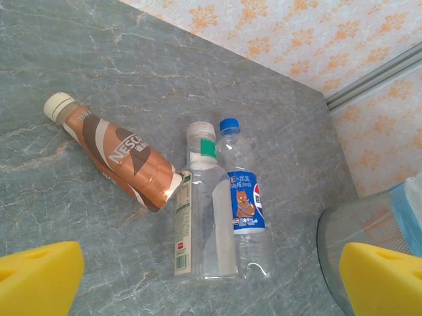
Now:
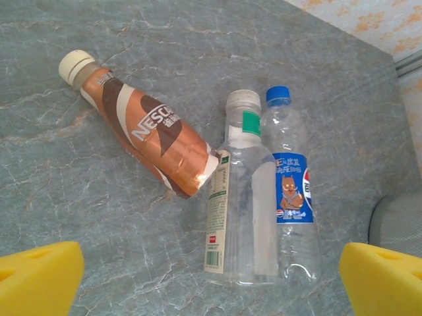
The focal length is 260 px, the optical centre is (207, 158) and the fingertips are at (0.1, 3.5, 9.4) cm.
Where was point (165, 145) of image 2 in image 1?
[137, 167]
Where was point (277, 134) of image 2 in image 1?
[230, 157]
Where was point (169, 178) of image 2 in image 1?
[141, 194]
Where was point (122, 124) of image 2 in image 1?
[100, 151]
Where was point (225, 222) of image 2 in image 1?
[190, 229]
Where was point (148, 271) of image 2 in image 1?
[124, 280]
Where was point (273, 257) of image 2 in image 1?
[233, 258]
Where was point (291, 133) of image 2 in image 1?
[242, 156]
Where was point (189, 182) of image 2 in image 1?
[158, 196]
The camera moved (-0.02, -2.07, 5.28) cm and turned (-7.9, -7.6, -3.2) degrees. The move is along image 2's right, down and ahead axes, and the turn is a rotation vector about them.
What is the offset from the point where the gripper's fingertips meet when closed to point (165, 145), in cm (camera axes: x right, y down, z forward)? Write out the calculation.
Match in image 1: (137, 167)
Lens distortion: small
With the camera's turn undone = (137, 167) rotated by (7.9, 7.6, 3.2) degrees = (173, 128)
Parallax in y = 128 - 145 = -17 px
Pixels from centre = 128 - 158 = -30 px
Depth = (focal length * move down - pixels from centre * move ahead) / parallax = (260 * (-2.07) - (-30) * 5.28) / (-17) = (-538.2 - (-158.4)) / (-17) = -379.8 / (-17) = 22.3 cm
Right of the camera = (x - centre x) * depth / focal length = (165 - 207) * 22.3 / 260 = -3.6 cm
Down from the camera = (y - centre y) * depth / focal length = (145 - 158) * 22.3 / 260 = -1.1 cm
From the fingertips = (right, down, depth) - fingertips = (-3.6, -1.1, 22.3) - (0.1, 3.5, 9.4) = (-3.7, -4.6, 12.9) cm
Between the fingers? no
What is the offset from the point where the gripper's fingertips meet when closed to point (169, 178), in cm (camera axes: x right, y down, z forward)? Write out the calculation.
Match in image 1: (141, 194)
Lens distortion: small
With the camera's turn undone = (141, 194) rotated by (7.9, 7.6, 3.2) degrees = (176, 155)
Parallax in y = 155 - 178 = -23 px
Pixels from centre = 155 - 158 = -3 px
Depth = (focal length * move down - pixels from centre * move ahead) / parallax = (260 * (-2.07) - (-3) * 5.28) / (-23) = (-538.2 - (-15.84)) / (-23) = -522.36 / (-23) = 22.7 cm
Right of the camera = (x - centre x) * depth / focal length = (169 - 207) * 22.7 / 260 = -3.3 cm
Down from the camera = (y - centre y) * depth / focal length = (178 - 158) * 22.7 / 260 = 1.7 cm
From the fingertips = (right, down, depth) - fingertips = (-3.3, 1.7, 22.7) - (0.1, 3.5, 9.4) = (-3.4, -1.8, 13.3) cm
Between the fingers? no
